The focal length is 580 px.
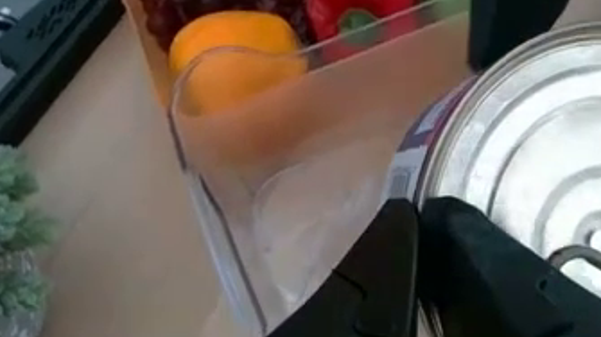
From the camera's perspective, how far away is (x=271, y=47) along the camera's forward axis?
0.304 m

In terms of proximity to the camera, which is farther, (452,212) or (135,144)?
(135,144)

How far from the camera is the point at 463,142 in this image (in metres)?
0.109

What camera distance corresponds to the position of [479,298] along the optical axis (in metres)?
0.072

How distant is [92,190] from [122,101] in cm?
6.2

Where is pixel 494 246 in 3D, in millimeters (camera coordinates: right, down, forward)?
(28, 11, 81)

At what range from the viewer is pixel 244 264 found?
318mm

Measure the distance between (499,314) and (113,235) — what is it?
0.298 meters

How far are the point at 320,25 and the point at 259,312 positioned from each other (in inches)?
6.27

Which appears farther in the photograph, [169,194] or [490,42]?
[169,194]

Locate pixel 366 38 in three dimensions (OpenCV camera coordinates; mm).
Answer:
(35, -69, 301)

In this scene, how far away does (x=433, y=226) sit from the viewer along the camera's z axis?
0.094 meters

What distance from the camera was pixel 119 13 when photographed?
1.339ft

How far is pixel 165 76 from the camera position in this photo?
30.9 centimetres

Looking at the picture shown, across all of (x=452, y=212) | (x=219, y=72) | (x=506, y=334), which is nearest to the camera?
(x=506, y=334)

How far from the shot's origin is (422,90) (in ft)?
1.113

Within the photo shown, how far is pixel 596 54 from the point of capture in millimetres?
109

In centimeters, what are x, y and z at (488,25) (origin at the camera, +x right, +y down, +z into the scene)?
(5.2, -3.9, 15.2)

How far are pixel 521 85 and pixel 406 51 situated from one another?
0.661ft

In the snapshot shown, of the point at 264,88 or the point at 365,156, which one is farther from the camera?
the point at 365,156

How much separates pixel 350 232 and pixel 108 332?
0.132 m

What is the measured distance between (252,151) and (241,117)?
0.104 ft

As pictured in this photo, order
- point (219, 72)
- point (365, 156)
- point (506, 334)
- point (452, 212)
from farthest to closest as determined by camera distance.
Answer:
point (365, 156), point (219, 72), point (452, 212), point (506, 334)
